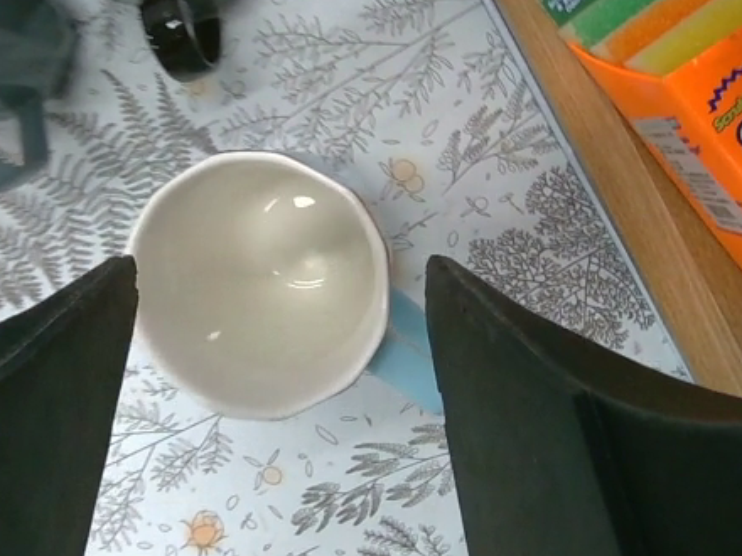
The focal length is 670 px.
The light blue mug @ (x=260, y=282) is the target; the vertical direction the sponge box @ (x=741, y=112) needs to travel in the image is down.
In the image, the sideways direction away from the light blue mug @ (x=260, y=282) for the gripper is right.
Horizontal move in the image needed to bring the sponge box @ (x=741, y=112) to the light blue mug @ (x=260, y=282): left.
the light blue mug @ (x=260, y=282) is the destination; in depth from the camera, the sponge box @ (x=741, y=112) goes farther
